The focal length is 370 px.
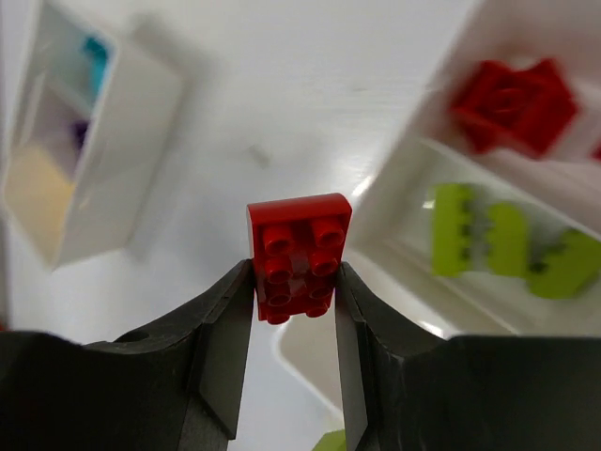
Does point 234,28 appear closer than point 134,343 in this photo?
No

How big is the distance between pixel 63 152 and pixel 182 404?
1.645ft

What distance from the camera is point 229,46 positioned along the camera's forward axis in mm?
365

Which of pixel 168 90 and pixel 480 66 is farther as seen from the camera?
pixel 168 90

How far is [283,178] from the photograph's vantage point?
351mm

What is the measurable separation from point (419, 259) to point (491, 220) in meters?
0.07

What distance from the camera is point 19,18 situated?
21.57 inches

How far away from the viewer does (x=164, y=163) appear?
42.8 cm

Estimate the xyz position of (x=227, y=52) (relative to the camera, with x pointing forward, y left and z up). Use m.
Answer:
(0.367, 0.081, 0.171)

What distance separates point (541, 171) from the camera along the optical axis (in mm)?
245

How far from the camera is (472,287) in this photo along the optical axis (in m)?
0.27

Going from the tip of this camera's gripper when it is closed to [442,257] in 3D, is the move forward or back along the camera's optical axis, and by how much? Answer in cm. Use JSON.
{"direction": "forward", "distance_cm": 10.1}

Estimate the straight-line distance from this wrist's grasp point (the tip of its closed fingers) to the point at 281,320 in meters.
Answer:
0.02

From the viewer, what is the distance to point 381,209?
262mm

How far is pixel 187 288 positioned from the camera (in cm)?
43.2

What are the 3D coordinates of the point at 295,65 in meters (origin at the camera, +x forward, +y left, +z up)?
(0.331, 0.012, 0.142)

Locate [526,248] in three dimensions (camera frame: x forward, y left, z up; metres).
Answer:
(0.229, -0.136, -0.016)

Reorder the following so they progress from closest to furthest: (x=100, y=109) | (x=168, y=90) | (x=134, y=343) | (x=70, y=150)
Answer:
(x=134, y=343)
(x=100, y=109)
(x=168, y=90)
(x=70, y=150)

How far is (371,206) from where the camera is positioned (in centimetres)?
24.0

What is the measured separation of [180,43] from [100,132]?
0.437 feet

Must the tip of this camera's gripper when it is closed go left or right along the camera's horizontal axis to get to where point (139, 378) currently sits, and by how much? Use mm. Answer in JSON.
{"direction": "left", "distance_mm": 17}

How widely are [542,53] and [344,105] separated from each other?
0.14 meters

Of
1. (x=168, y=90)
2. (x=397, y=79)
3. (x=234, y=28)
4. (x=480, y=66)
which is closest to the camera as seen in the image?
(x=480, y=66)

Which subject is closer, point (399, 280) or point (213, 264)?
point (399, 280)

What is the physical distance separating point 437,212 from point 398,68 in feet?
0.40

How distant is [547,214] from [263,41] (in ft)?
0.92

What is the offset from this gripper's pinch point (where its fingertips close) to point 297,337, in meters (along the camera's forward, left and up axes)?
(0.124, 0.003, -0.066)
